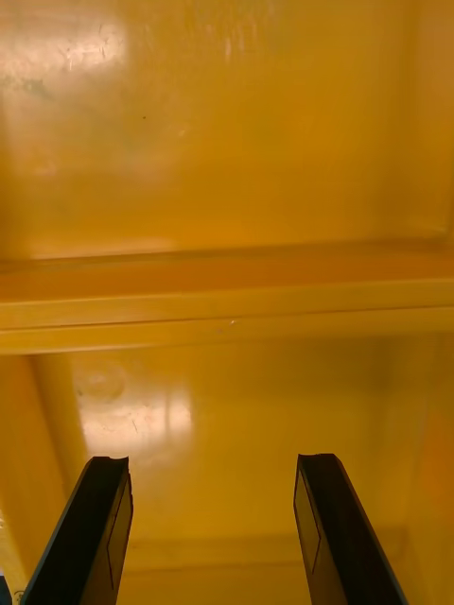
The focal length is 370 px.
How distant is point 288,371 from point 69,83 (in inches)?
9.27

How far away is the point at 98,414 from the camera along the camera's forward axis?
0.289m

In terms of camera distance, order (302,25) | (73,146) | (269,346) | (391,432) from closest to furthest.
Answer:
(302,25)
(73,146)
(269,346)
(391,432)

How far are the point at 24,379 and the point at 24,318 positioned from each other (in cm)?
9.9

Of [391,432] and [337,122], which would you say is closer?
[337,122]

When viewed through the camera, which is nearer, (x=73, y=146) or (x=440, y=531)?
(x=73, y=146)

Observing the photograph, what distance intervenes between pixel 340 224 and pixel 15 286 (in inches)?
7.89

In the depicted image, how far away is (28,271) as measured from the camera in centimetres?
23.6

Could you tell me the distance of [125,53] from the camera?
0.677 ft

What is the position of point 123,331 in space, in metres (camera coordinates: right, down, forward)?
(-0.049, 0.020, 0.194)

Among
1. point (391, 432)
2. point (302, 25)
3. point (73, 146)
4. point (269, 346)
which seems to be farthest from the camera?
point (391, 432)

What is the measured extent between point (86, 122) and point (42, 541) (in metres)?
0.298

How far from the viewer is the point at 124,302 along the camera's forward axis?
7.42 inches

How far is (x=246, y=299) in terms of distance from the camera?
18.9 cm

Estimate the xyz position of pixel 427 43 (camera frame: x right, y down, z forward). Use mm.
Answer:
(117, -140, 206)

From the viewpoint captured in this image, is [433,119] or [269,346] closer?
[433,119]

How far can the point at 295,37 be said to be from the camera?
0.204m

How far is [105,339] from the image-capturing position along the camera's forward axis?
19.5 centimetres

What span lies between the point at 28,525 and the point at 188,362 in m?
0.161

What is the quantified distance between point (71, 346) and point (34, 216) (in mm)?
96

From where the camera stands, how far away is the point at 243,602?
327mm

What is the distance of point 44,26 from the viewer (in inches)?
7.94

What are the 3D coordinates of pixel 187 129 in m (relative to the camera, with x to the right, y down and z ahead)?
(-0.018, -0.097, 0.220)
